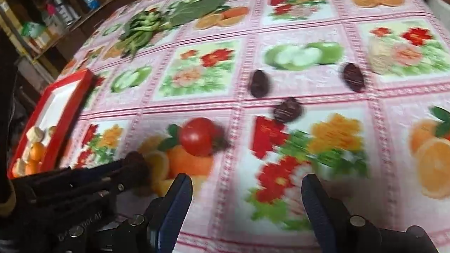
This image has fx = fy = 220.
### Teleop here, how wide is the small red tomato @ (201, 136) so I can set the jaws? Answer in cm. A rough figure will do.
3 cm.

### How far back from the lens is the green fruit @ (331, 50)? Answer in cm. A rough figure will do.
21 cm.

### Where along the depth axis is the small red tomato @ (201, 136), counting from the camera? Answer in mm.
162 mm.

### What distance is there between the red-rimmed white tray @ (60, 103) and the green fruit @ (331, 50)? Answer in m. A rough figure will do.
0.50 m.

